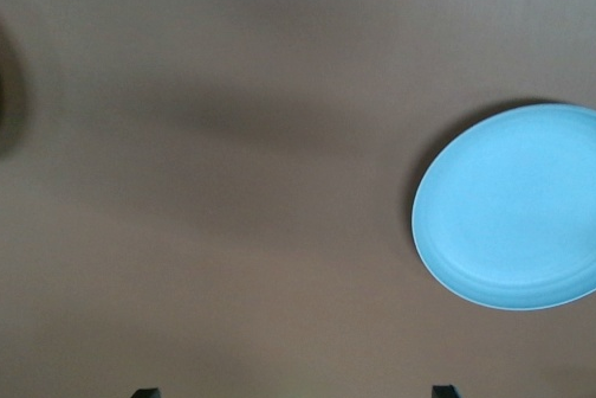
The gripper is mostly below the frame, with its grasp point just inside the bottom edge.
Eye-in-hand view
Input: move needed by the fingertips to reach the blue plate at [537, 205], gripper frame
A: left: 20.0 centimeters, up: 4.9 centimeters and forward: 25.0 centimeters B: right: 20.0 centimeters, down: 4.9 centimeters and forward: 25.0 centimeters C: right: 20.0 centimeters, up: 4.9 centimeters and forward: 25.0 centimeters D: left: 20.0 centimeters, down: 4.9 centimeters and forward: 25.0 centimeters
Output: C
